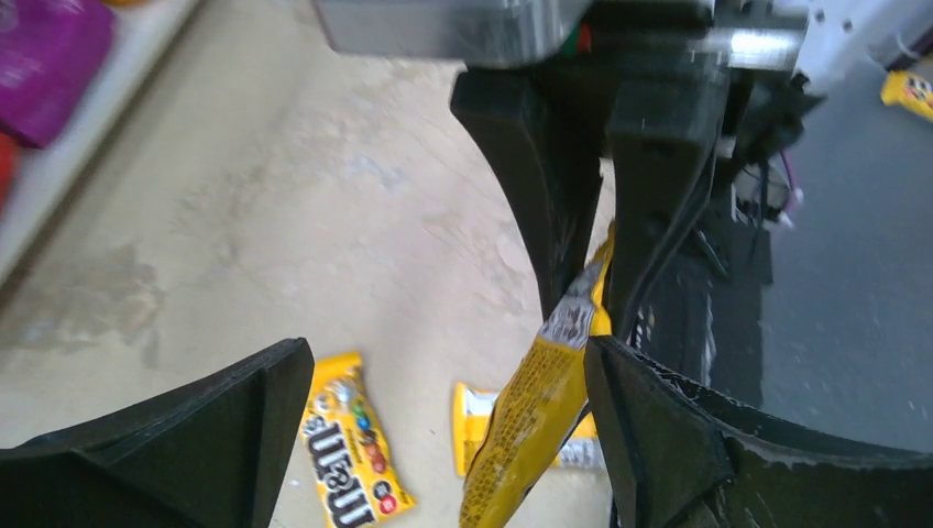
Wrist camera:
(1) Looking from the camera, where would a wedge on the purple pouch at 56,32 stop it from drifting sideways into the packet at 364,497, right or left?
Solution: Right.
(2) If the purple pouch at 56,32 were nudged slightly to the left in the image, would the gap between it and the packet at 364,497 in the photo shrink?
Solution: No.
